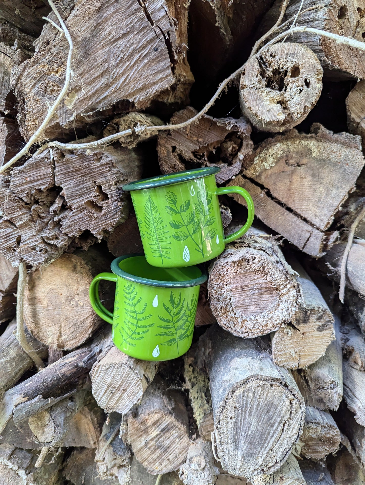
Q1. how long is the dark green mug rim at (171, 178)
A1. 8.6 cm

Q2. Confirm or deny: the green enamel mug at (183, 216) is wider than 6.6 cm. Reply YES or NO.
A2. YES

Q3. Teleop here, how wide is the cracked log end at (254, 288) so I can set the jaws?
A3. 9.0 cm

Q4. How wide should I open the fingers to get around the split log at (249, 402)?
A4. 7.5 cm

Q5. Find the true width of the pale twig at (20, 318).
A5. 0.7 cm

Q6. Between the pale twig at (20, 318) and the split log at (249, 402), which is nearer the lens?
A6. the split log

